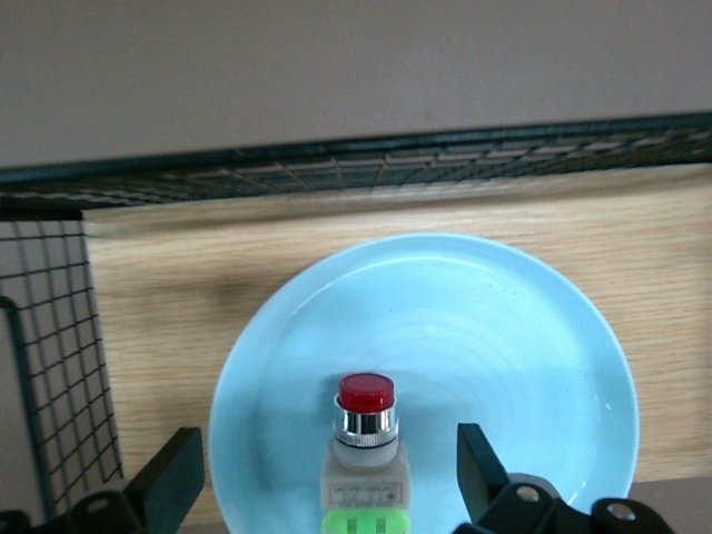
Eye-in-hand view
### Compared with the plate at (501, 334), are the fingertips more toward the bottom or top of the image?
bottom

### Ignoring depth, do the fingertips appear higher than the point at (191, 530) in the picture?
yes

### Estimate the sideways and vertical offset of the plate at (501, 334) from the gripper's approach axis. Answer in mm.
right 80 mm and up 27 mm

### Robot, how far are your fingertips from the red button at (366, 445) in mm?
23 mm

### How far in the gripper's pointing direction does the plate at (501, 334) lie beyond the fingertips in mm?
49 mm

